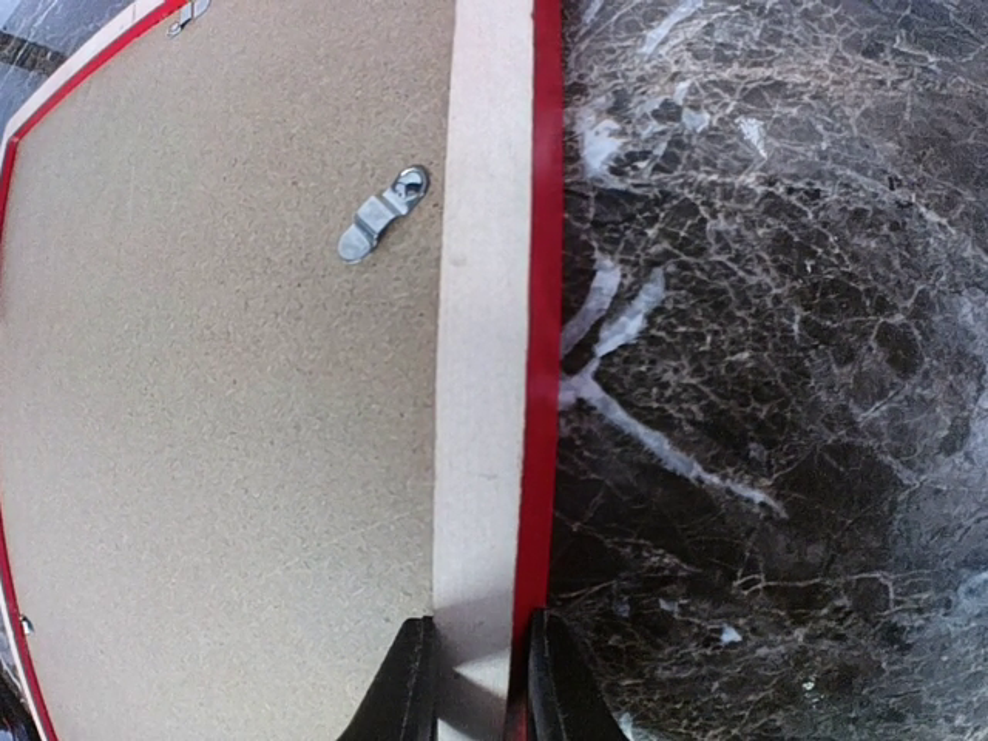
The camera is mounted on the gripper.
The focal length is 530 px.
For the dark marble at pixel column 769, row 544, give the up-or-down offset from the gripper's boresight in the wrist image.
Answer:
up: 2.3 centimeters
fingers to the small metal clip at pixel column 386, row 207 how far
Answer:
~8.8 centimeters
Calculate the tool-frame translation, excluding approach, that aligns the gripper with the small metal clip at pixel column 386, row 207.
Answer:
left: 2.0 centimeters and up: 7.3 centimeters
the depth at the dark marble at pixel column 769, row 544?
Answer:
~8.3 centimeters
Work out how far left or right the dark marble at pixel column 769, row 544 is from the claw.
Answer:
right: 5.3 centimeters
